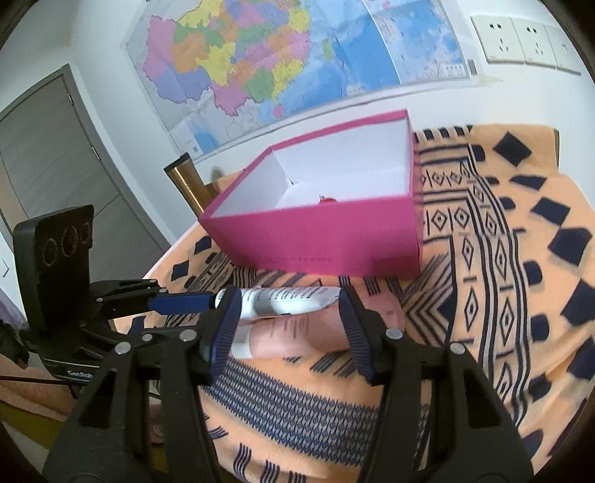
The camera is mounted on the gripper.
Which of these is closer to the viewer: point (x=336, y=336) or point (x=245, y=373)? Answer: Point (x=336, y=336)
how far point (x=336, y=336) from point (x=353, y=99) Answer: 0.399 m
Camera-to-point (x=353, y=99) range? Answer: 0.366 m
